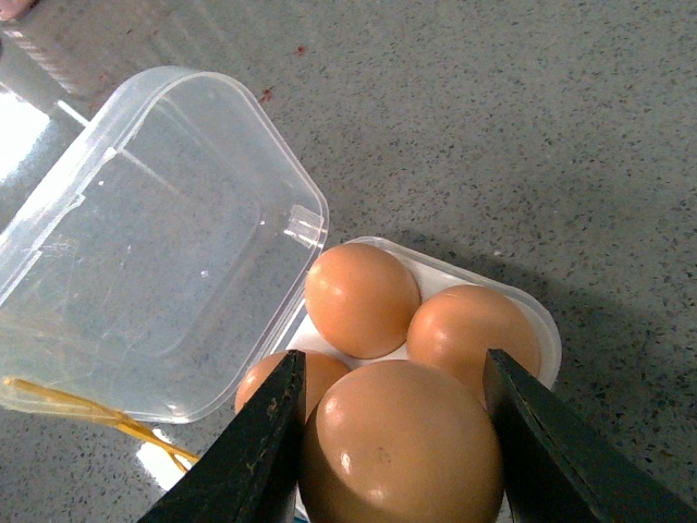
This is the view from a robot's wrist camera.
> quick q: the surface at (290, 372) under 6 cm from the cam?
No
> Let me know the depth of the surface at (670, 197). [cm] Roughly is fine.
17
> Estimate the camera's range to the surface at (241, 326). [cm] Roughly is fine.
20
